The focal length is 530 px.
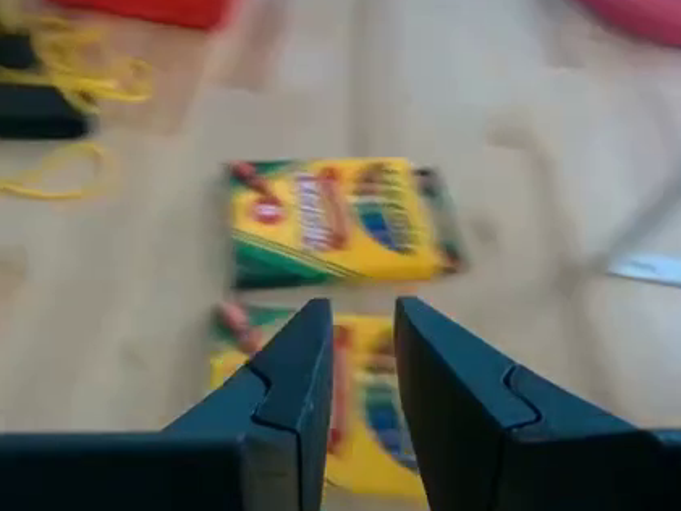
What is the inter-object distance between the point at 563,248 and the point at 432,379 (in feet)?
0.741

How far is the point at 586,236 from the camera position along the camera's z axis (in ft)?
0.953

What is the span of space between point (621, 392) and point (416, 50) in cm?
25.2

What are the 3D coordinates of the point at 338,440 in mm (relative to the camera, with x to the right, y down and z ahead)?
(-1, 69, 198)

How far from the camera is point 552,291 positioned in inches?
10.46

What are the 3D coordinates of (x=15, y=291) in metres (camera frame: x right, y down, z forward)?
(-0.140, 0.016, 0.222)

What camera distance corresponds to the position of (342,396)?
207 mm

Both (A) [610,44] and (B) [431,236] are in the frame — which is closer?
(B) [431,236]

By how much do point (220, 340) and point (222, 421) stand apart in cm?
16.0

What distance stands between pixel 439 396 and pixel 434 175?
0.223 m

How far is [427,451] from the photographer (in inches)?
3.47

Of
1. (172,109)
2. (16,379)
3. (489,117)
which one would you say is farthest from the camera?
(489,117)

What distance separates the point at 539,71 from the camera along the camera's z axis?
37.3 cm

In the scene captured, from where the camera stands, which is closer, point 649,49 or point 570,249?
point 570,249

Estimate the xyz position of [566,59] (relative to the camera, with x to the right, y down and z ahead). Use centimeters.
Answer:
(16.7, -14.5, 38.8)

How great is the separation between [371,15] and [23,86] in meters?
0.241

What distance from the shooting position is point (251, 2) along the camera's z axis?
14.68 inches

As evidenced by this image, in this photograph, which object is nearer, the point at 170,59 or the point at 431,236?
the point at 431,236

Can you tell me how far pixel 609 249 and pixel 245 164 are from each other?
197mm

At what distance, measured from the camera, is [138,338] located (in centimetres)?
22.0

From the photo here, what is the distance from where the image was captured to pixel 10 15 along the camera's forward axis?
0.936 feet

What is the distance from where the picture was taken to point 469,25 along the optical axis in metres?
0.396

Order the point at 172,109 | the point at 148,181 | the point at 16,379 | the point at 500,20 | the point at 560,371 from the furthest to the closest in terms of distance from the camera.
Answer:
the point at 500,20, the point at 172,109, the point at 148,181, the point at 560,371, the point at 16,379
